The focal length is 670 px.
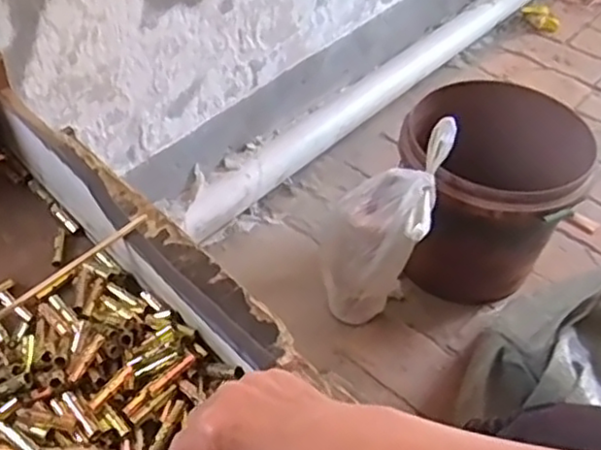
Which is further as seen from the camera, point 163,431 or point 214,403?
point 163,431

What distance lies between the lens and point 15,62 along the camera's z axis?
0.716m

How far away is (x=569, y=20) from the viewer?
1661 millimetres

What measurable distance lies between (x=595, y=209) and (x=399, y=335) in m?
0.469

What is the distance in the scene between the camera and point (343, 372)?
38.13 inches

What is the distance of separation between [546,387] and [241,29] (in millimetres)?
635

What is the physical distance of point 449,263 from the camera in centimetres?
105.2

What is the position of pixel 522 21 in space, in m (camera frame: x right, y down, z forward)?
(0.528, -0.491, 1.633)

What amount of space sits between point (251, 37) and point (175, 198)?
285mm

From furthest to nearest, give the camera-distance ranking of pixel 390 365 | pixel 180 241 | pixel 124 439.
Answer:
pixel 390 365 > pixel 180 241 > pixel 124 439

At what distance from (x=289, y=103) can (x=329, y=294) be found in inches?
14.94

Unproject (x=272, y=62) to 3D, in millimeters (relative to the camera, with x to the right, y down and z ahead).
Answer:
(-49, -273, 1100)

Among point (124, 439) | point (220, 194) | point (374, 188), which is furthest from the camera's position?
point (220, 194)

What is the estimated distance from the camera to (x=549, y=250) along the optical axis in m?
1.173

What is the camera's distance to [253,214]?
116.3cm

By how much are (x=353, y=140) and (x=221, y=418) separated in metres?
1.004

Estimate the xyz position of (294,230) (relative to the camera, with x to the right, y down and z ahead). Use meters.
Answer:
(-0.014, 0.008, 1.157)

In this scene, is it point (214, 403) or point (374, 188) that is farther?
point (374, 188)

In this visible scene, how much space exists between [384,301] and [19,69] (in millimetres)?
639

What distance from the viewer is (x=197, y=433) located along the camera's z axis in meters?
0.379

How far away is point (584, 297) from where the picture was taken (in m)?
0.760

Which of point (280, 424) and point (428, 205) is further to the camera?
point (428, 205)

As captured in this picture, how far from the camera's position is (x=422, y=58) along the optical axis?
1.419 metres
